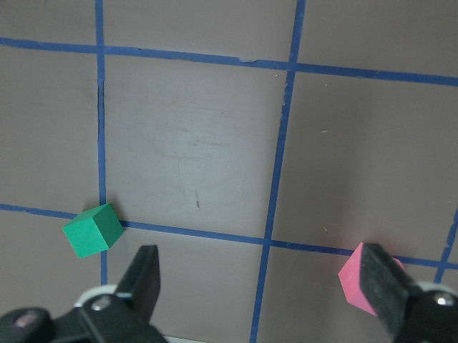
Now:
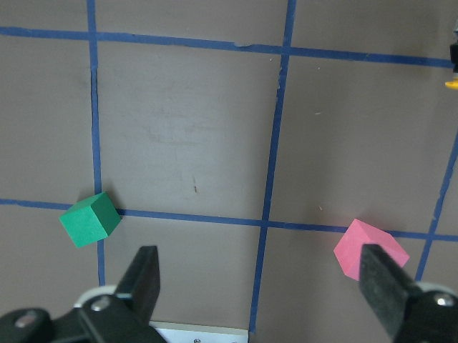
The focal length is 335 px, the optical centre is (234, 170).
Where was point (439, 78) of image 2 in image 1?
[455, 99]
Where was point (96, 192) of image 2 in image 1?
[100, 203]
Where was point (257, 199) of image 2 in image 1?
[260, 216]
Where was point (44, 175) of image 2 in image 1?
[50, 184]
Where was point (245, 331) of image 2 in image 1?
out of view
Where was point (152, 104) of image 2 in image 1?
[156, 118]
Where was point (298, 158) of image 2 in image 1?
[302, 177]
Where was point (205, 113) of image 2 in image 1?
[209, 128]
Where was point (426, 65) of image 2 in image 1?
[440, 84]
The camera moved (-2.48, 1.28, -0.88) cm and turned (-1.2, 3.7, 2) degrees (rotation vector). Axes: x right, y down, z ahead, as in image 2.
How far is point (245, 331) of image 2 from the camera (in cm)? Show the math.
Match in image 1: out of view, so can't triangulate
Depth by eye ≈ 53.8 cm
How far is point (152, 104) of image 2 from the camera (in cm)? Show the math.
Match in image 1: (156, 118)
Lens distortion: small
With the camera's turn undone = (156, 118) rotated by (1.2, -3.7, -2) degrees = (131, 113)
Disparity in x = 131 - 152 = -21 px
Pixels from centre = 131 - 234 = -103 px
Depth = (focal length × move right - pixels from centre × move ahead) / disparity = (335 × (-2.48) - (-103) × (-0.88)) / (-21) = (-830.8 - 90.64) / (-21) = -921.44 / (-21) = 43.9 cm
